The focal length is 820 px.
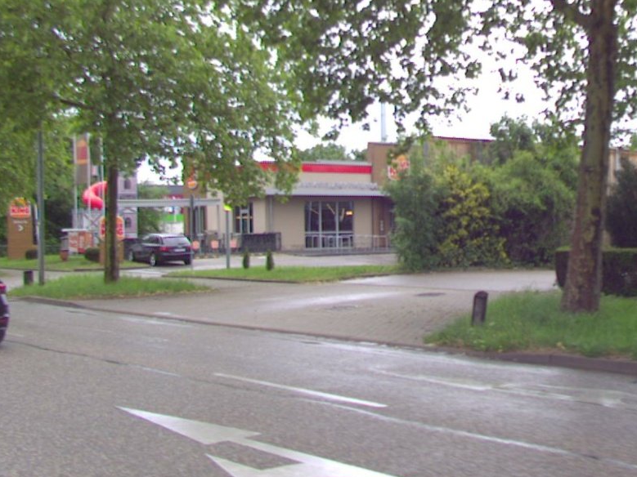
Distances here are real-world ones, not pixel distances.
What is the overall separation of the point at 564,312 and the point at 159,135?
13.0 m

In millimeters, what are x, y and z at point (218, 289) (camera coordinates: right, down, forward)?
(-2875, 1483, 25117)

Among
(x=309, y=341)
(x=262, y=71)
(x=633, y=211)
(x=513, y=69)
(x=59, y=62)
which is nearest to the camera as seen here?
(x=309, y=341)

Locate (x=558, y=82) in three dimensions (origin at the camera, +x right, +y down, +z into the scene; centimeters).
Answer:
(523, -332, 1717)

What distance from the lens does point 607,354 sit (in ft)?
31.2

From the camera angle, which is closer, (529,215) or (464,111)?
(464,111)

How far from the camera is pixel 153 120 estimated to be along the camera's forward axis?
70.9 ft

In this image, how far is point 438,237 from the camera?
27.4 meters

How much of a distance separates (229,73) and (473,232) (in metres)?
9.54

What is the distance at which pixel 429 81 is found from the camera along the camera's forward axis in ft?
55.7

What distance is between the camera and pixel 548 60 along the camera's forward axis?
1719 cm

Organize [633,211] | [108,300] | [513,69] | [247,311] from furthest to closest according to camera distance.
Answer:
1. [633,211]
2. [108,300]
3. [247,311]
4. [513,69]

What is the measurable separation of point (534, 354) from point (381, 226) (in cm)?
4238

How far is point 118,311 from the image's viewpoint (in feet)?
66.7

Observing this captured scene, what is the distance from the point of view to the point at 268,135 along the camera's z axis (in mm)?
25642

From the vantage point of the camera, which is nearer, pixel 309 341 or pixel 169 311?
pixel 309 341

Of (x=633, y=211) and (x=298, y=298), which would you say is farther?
(x=633, y=211)

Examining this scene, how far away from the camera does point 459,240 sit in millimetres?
27600

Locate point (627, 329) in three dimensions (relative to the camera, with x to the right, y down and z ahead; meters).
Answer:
(4.14, 1.20, 10.49)

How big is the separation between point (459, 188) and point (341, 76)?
12.8m

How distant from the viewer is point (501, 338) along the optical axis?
424 inches

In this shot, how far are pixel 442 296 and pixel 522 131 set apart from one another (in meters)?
13.4

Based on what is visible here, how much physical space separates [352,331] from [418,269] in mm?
12623
